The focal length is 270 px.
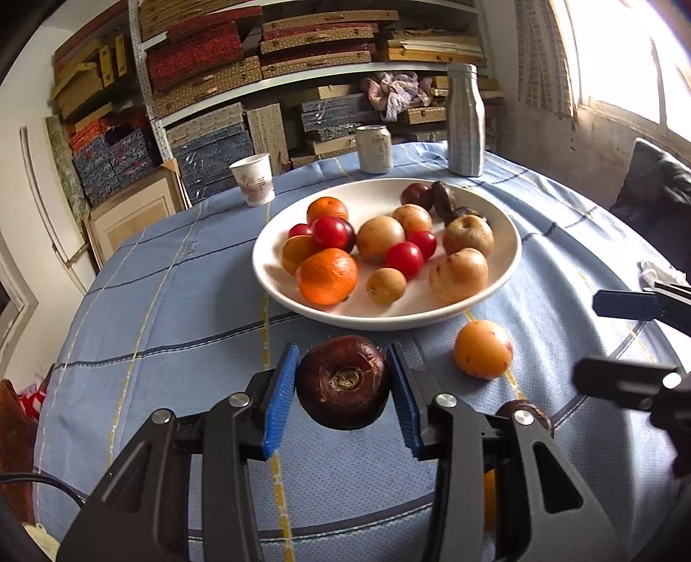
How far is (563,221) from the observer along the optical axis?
259mm

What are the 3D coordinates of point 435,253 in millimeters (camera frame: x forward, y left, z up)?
(237, -88, 29)

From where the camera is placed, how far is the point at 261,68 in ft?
2.826

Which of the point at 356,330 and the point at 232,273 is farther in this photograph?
the point at 232,273

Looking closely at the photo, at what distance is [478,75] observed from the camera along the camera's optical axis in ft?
3.448

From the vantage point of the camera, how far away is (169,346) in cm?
21.0

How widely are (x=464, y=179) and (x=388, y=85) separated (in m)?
1.009

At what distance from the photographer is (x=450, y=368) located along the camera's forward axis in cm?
15.7

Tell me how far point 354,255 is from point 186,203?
1.162 m

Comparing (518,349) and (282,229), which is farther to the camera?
(282,229)

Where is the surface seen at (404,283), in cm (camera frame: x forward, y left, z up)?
(19.0, -4.5, 0.1)

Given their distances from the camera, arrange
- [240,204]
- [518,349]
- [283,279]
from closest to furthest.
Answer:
1. [518,349]
2. [283,279]
3. [240,204]

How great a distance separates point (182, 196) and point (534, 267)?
129.4 centimetres

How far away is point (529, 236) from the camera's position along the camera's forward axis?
24.3 cm

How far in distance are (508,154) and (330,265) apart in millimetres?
1772

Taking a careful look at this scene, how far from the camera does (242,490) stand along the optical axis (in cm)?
4.5

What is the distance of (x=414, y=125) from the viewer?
1.133 metres
